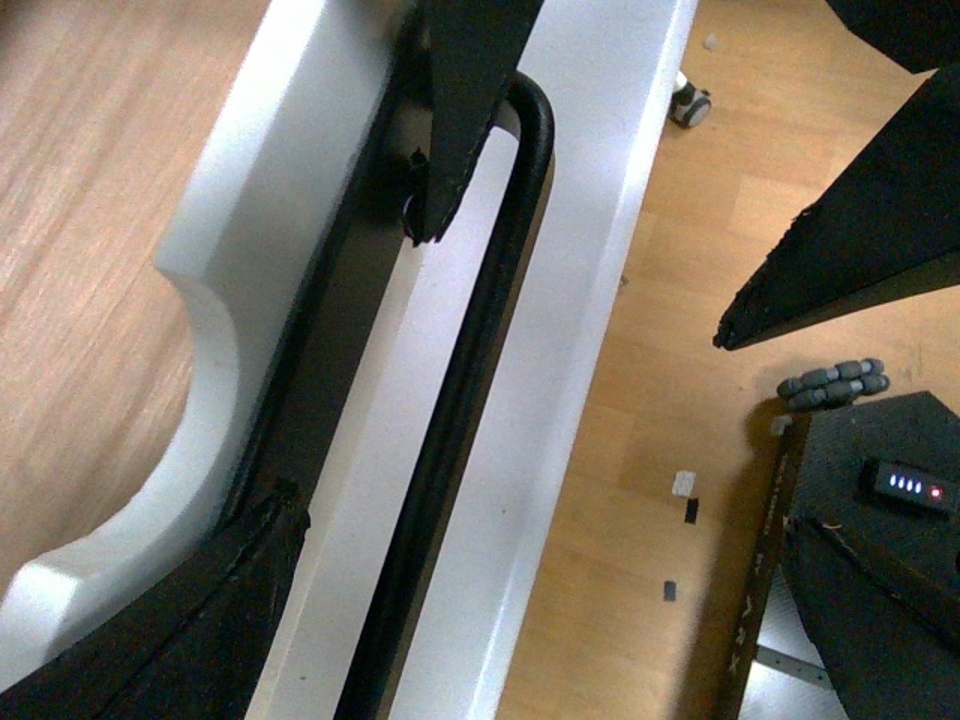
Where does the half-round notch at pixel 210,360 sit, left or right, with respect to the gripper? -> Left.
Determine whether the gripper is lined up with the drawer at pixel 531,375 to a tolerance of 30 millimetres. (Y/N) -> N.
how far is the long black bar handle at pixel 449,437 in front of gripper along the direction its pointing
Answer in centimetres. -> 0.8 centimetres.
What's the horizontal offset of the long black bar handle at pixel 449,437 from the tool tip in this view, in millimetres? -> 14 millimetres to the left.
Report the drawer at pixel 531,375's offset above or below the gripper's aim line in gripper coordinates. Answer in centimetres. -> 7.2 centimetres down.
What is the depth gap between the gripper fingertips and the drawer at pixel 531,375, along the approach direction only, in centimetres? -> 16.0 centimetres.
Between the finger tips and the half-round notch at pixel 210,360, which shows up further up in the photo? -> The half-round notch at pixel 210,360.
